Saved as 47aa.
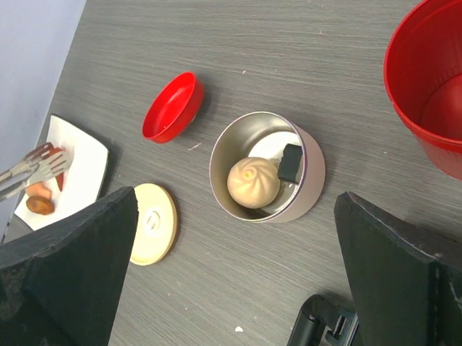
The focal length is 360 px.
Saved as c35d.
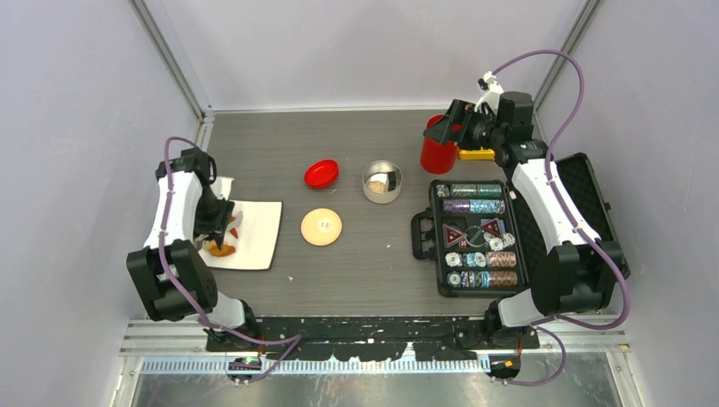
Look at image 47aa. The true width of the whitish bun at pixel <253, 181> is 6.1 centimetres.
